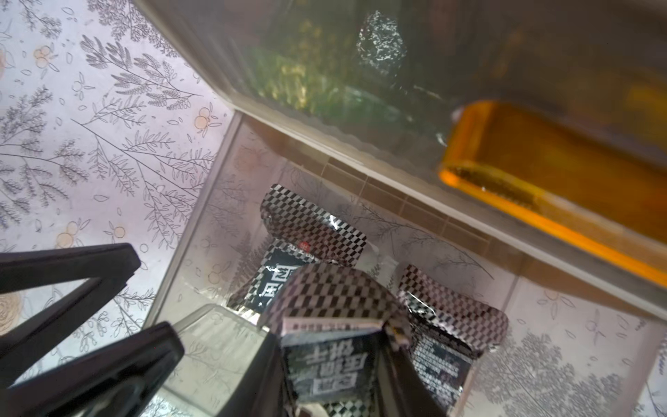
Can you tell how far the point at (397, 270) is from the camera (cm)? ~16.5 cm.
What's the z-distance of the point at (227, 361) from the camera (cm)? ~16.5 cm.
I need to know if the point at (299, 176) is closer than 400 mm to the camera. Yes.
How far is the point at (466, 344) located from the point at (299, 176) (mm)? ~146 mm.
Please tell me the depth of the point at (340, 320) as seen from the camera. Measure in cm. ~7.3 cm.
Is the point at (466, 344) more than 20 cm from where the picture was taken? No.
